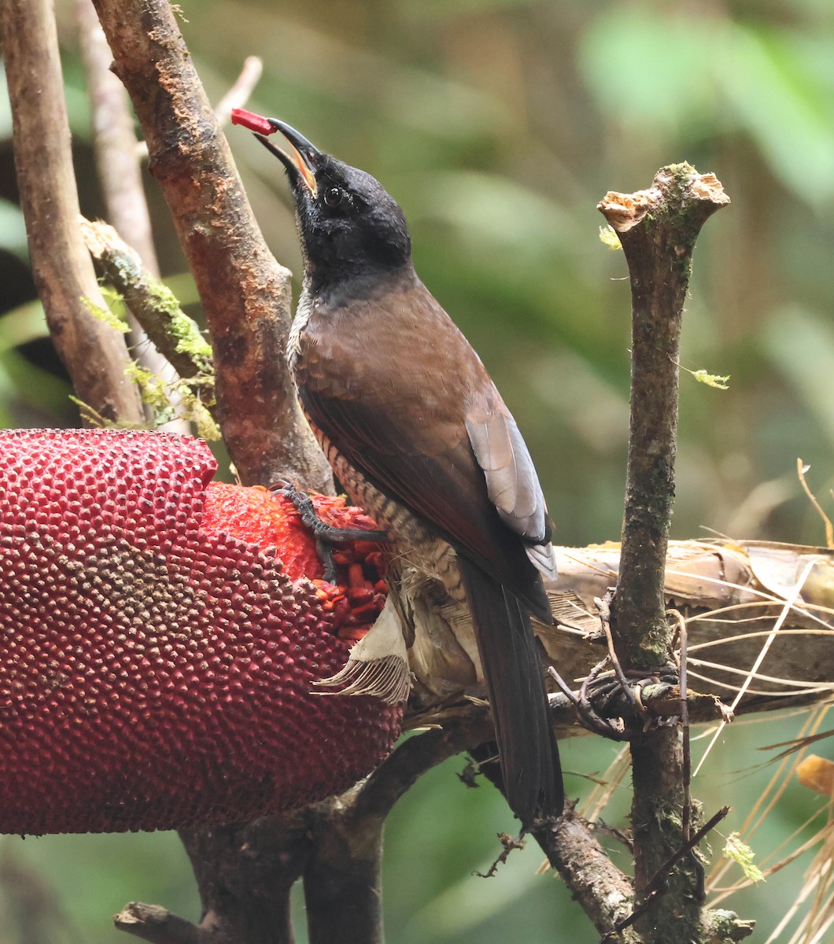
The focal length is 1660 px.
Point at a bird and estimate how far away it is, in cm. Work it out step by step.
Position in the image: (425, 439)
Edges: (283, 122), (561, 813)
Size in pixels = √((561 − 283)² + (813 − 122)²) = 745 px
Physical size ≈ 25.0 cm
Depth = focal length × physical size ÷ size in pixels = 1660 × 25.0 ÷ 745 = 55.7 cm
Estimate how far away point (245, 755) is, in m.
0.51
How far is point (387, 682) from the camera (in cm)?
51.8
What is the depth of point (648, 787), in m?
0.51
